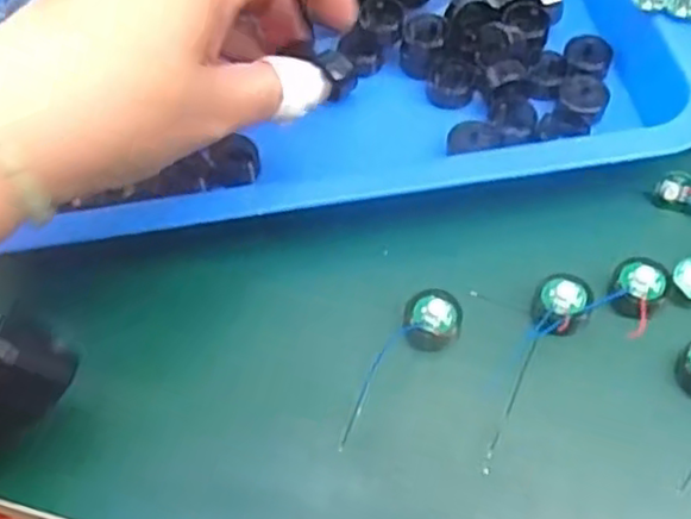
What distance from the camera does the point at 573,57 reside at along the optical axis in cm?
37.3

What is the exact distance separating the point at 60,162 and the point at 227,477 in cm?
16.0

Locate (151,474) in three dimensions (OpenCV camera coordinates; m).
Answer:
(-0.077, 0.085, 0.311)

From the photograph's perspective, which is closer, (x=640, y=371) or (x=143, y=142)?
(x=143, y=142)

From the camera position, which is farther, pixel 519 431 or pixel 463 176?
pixel 463 176

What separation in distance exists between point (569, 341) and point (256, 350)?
0.125 metres

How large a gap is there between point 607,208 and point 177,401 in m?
0.194

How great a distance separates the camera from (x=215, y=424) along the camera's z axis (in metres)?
0.326

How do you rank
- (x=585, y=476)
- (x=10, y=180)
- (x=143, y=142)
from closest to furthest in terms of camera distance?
1. (x=10, y=180)
2. (x=143, y=142)
3. (x=585, y=476)

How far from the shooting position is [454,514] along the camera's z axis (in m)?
0.269

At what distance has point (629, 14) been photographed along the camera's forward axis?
36.0 cm

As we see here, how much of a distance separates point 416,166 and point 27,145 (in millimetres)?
166

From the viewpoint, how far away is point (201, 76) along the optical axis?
24.9 cm

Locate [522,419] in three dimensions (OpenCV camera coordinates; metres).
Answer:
(0.063, 0.057, 0.289)

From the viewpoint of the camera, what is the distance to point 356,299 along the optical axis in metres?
0.347

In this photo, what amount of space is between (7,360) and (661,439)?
21.9 centimetres

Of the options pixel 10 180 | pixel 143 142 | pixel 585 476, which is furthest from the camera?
pixel 585 476

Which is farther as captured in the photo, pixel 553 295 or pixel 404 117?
pixel 404 117

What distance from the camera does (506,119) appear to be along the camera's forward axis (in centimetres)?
34.8

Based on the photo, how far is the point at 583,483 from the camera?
0.276 metres

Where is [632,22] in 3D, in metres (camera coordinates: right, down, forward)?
(0.124, -0.103, 0.359)

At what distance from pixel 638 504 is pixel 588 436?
27mm

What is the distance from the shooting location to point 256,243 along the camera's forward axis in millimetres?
331
